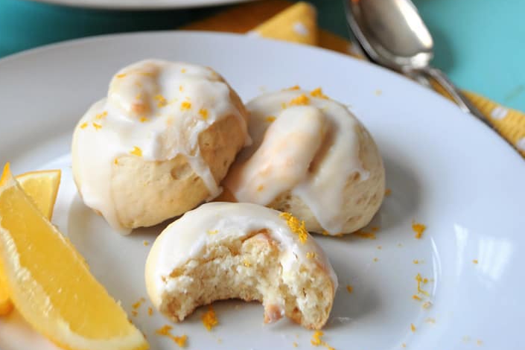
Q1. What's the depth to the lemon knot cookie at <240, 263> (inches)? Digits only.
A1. 19.5

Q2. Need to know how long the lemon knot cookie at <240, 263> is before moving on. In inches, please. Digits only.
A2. 2.6

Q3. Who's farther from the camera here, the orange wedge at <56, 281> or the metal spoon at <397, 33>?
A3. metal spoon

